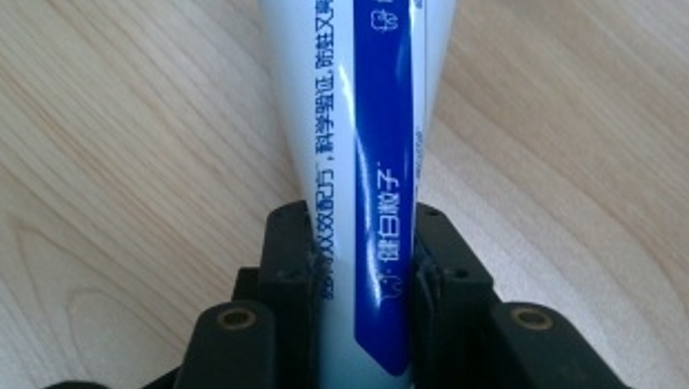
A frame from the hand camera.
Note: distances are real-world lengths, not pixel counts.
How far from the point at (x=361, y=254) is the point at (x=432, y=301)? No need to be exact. 14 millimetres
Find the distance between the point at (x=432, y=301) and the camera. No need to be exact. 77 millimetres
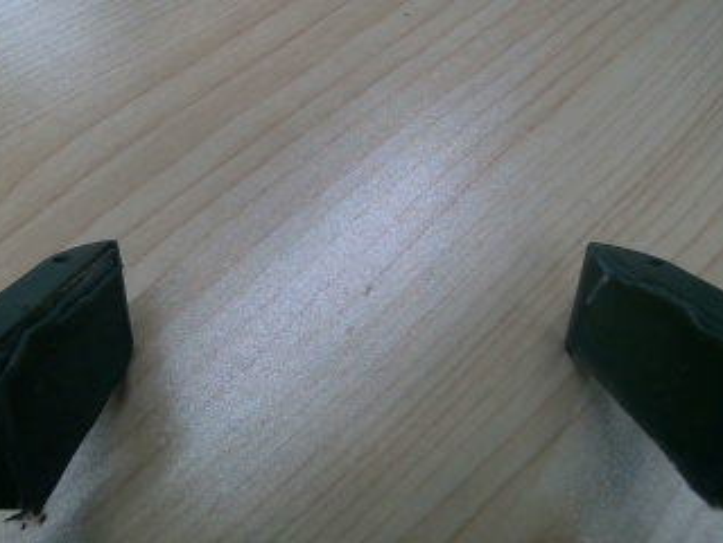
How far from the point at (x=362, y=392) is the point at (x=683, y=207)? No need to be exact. 89 millimetres
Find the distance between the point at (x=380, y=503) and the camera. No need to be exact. 89 millimetres
